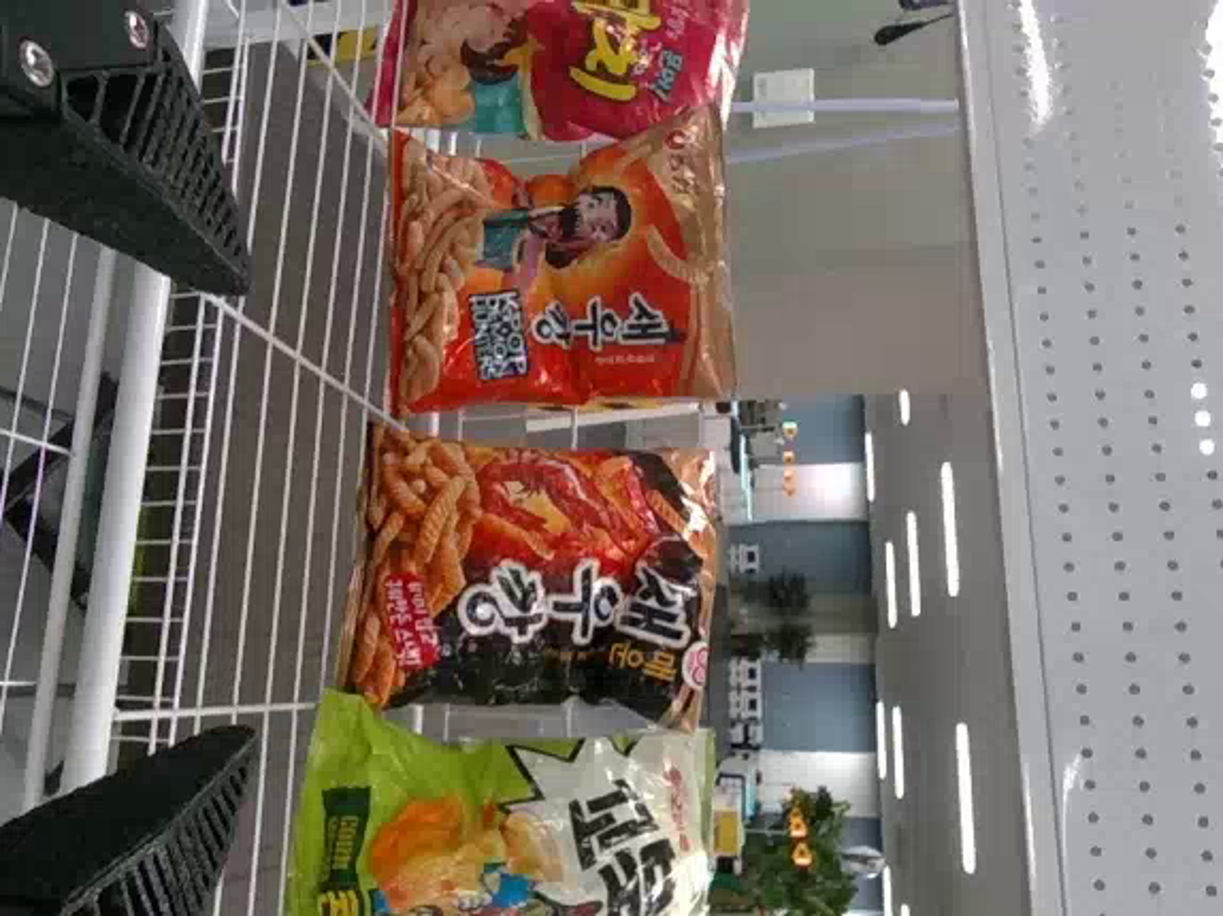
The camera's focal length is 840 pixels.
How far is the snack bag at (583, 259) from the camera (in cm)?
48.6
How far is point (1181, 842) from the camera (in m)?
0.413
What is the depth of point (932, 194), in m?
1.538
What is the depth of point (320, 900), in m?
0.381
